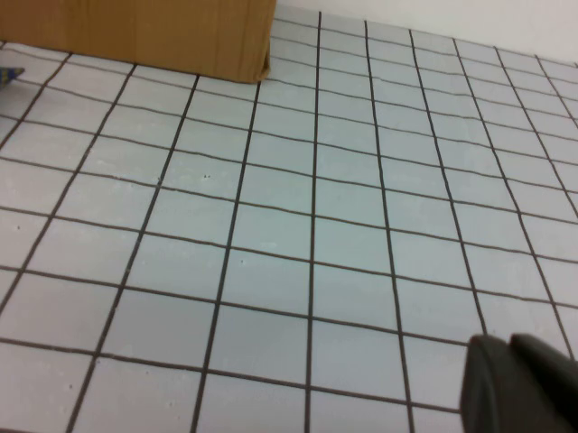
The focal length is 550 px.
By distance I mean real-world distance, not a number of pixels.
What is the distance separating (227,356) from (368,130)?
0.782 ft

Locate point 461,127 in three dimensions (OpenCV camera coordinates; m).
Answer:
(0.146, -0.085, 0.462)

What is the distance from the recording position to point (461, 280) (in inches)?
12.98

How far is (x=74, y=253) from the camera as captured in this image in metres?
0.286

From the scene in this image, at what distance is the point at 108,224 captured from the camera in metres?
0.306

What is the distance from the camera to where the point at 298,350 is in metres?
0.271

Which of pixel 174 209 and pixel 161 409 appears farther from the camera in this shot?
pixel 174 209

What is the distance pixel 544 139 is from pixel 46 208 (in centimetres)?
39.6

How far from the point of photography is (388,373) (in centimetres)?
27.1

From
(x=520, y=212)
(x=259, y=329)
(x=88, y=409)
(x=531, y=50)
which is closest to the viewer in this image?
(x=88, y=409)

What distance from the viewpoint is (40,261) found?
0.278 m

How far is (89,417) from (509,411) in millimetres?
189

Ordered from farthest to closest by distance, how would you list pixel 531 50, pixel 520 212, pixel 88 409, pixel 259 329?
1. pixel 531 50
2. pixel 520 212
3. pixel 259 329
4. pixel 88 409

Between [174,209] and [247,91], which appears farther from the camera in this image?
[247,91]

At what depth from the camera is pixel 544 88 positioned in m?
0.549

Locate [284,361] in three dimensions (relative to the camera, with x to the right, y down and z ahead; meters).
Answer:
(-0.002, 0.064, 0.264)

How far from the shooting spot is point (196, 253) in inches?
11.93

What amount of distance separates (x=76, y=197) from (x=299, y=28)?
317mm

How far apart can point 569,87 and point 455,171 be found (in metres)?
0.242

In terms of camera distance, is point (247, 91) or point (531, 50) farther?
point (531, 50)

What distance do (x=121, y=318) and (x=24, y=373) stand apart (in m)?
0.047

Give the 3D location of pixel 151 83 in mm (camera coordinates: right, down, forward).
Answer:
(-103, -110, 416)

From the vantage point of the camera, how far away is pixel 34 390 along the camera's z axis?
23.1 centimetres
